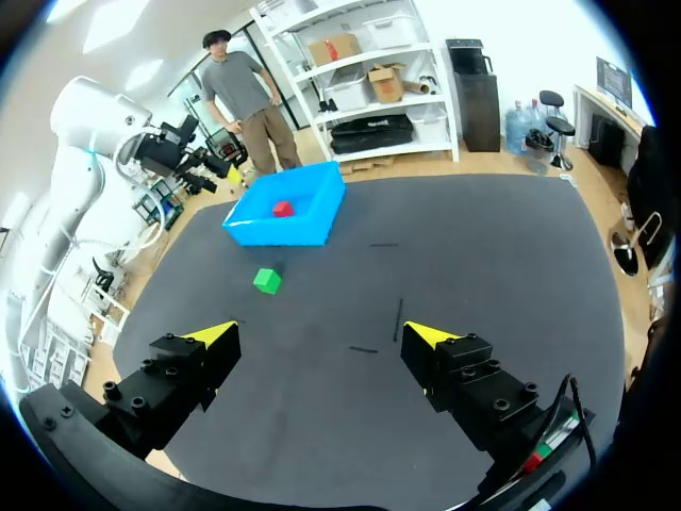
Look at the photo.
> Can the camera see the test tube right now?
No.
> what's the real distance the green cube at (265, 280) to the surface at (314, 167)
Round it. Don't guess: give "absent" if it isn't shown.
About 25 cm.
